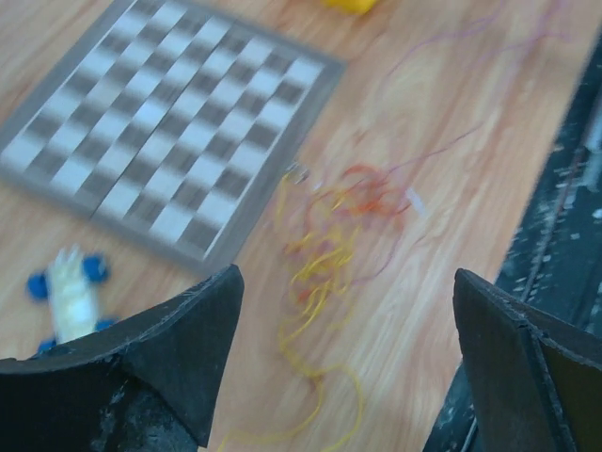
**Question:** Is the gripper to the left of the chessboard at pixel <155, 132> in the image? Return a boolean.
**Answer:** False

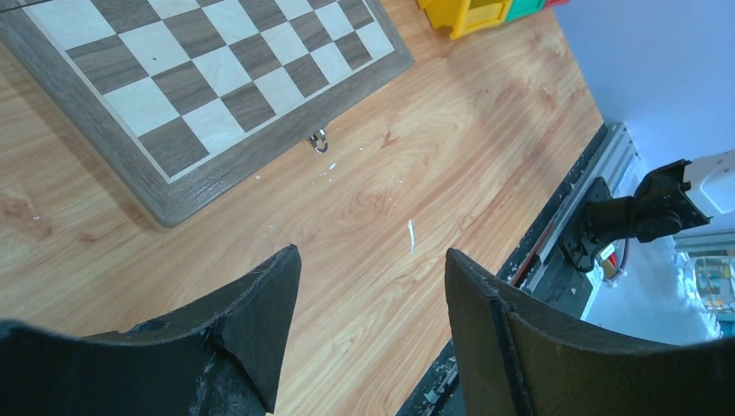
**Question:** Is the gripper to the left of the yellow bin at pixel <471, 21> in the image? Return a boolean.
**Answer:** True

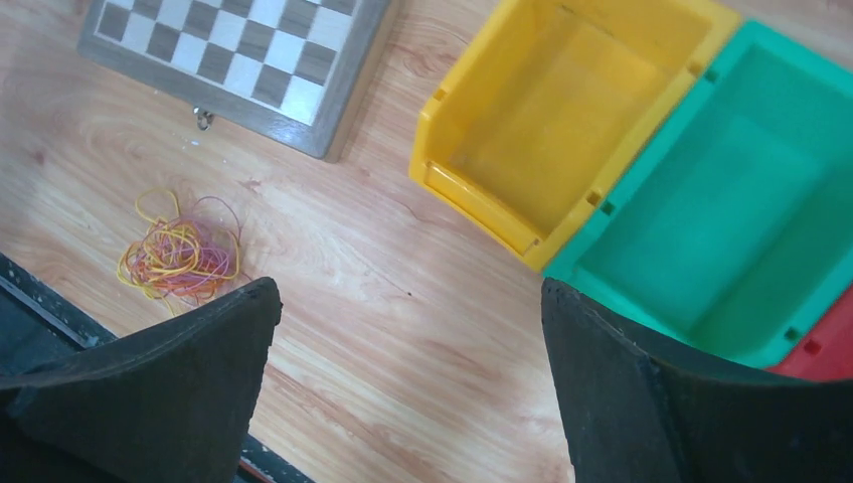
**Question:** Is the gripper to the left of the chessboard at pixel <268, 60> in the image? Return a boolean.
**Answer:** False

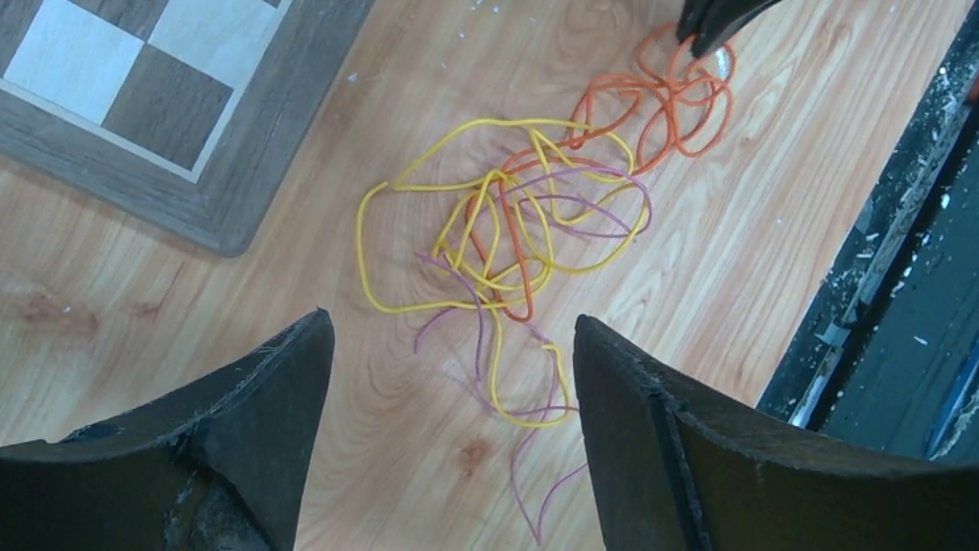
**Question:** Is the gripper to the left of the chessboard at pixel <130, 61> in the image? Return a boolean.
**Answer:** False

